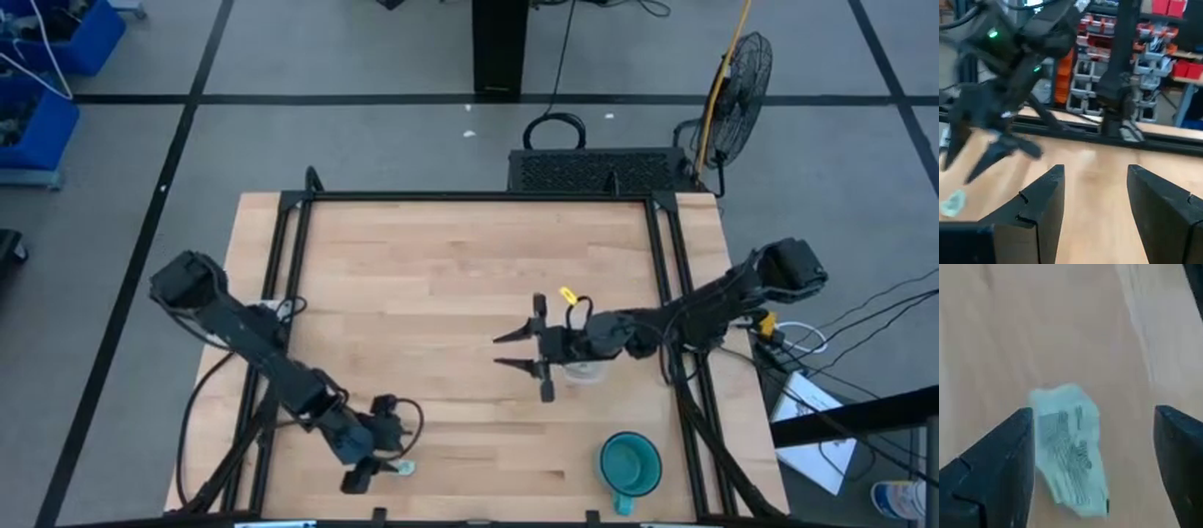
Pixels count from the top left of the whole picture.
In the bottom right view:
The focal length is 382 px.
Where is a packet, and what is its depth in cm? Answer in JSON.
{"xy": [1092, 419], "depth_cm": 17.6}
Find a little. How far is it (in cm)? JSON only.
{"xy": [1072, 453], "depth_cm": 16.6}
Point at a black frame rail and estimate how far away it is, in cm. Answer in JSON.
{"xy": [1195, 268], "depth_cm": 23.0}
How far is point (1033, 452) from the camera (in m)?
0.098
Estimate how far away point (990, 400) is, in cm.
16.8
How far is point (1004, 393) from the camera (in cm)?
17.2
